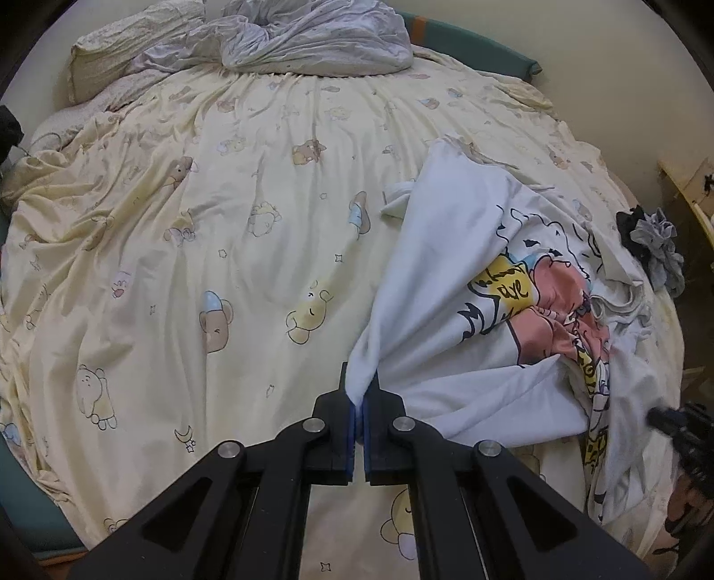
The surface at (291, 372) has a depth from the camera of 0.18 m.
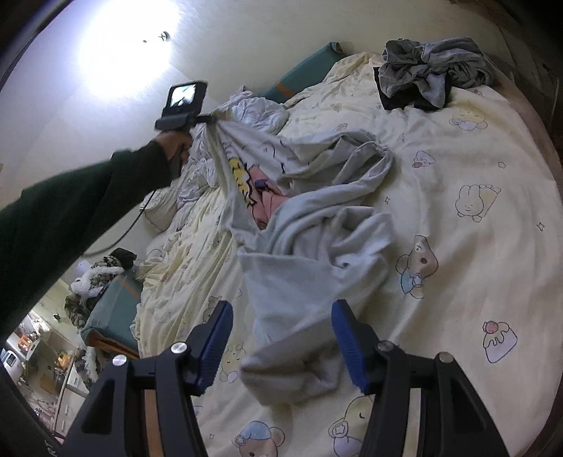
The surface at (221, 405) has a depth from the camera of 0.21 m.
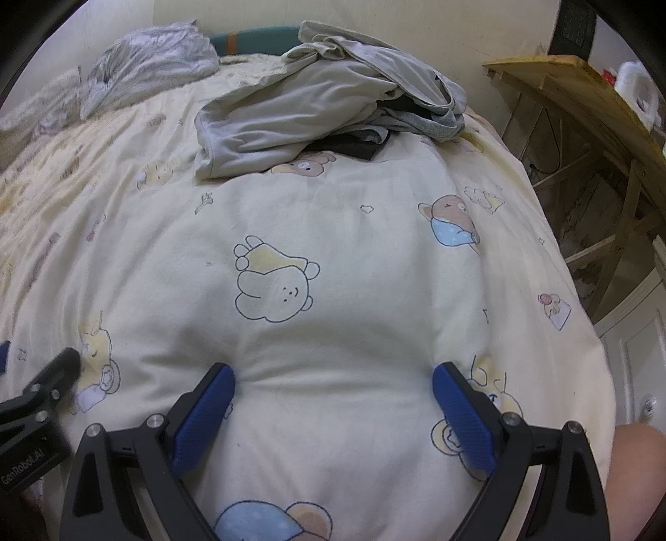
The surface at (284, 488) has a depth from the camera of 0.07 m.
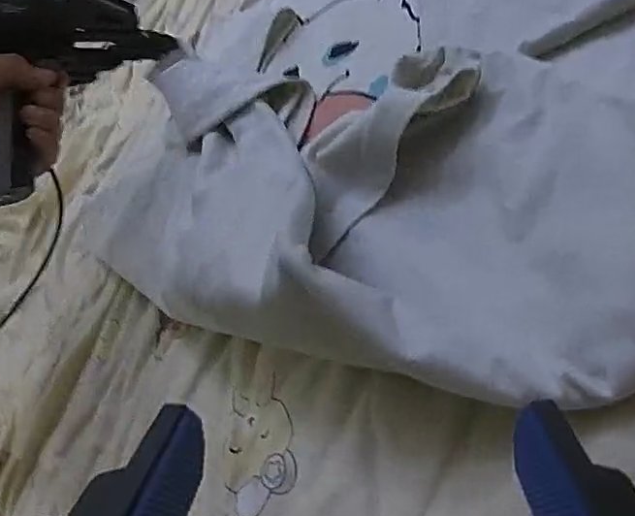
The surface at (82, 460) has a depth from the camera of 0.33 m.
